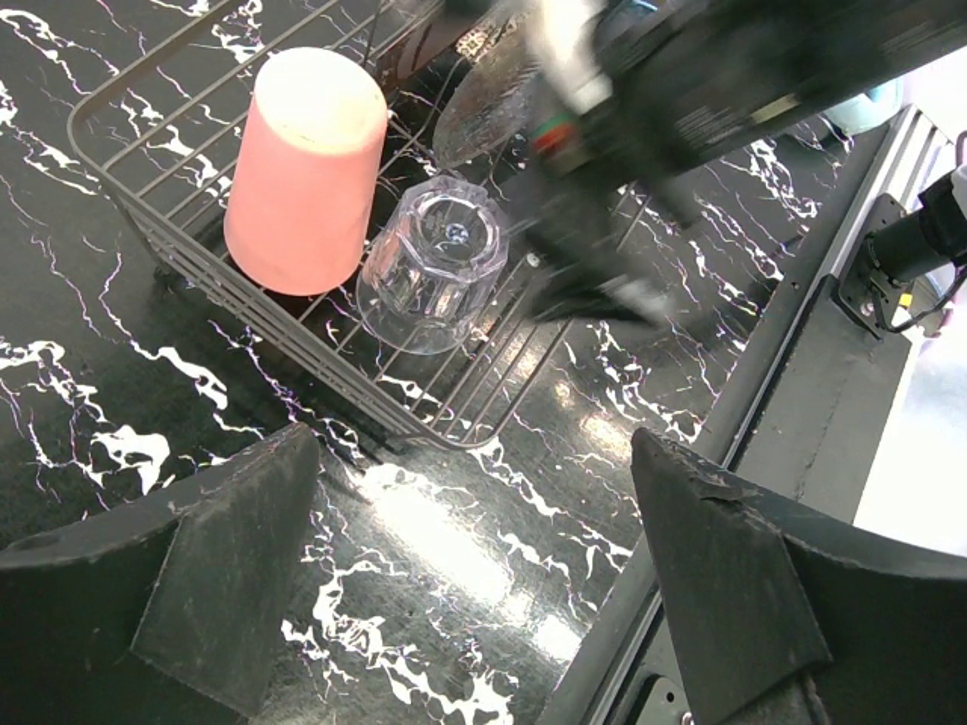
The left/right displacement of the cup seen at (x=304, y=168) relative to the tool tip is 8.6 cm to the left.
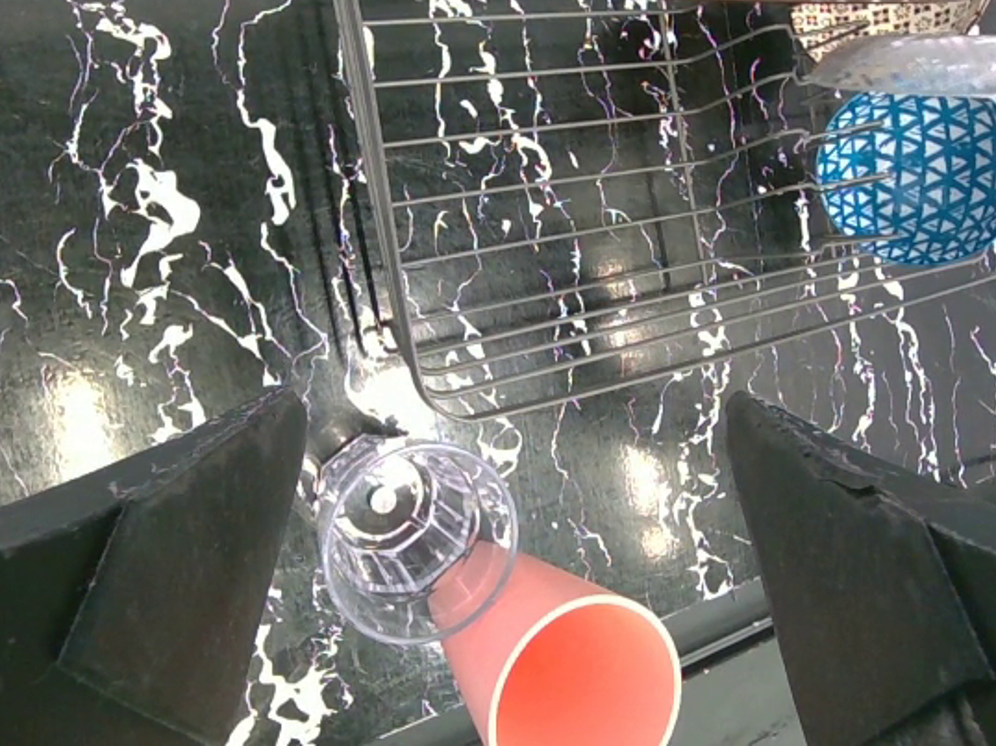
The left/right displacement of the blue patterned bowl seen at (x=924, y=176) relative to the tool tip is 25.8 cm to the right.
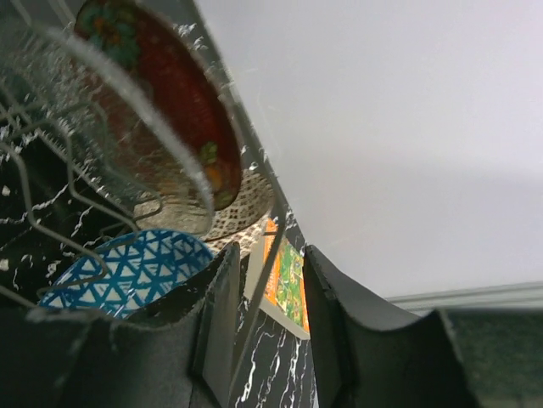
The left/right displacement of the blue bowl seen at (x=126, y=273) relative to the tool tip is 10.2 cm to the left.
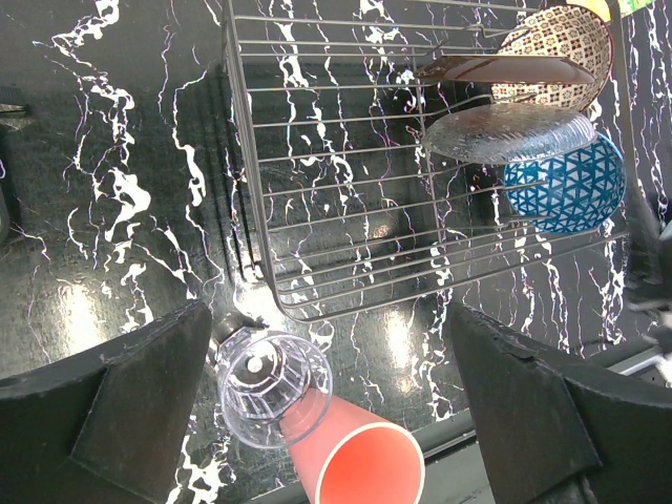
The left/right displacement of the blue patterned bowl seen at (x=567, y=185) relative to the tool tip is 26.1 cm to the right.
